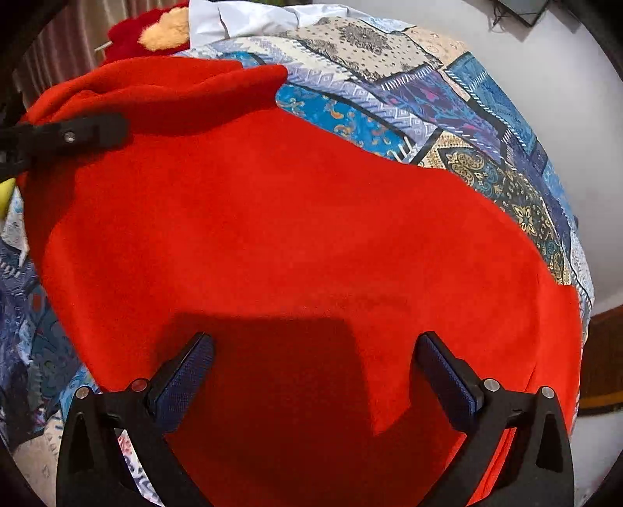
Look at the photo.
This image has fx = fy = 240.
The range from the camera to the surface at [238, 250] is 0.12 metres.
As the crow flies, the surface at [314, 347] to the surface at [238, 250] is 0.06 metres.
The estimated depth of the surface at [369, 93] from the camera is 0.21 metres.
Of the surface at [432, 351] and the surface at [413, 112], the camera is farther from the surface at [413, 112].
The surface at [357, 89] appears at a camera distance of 0.21 metres.
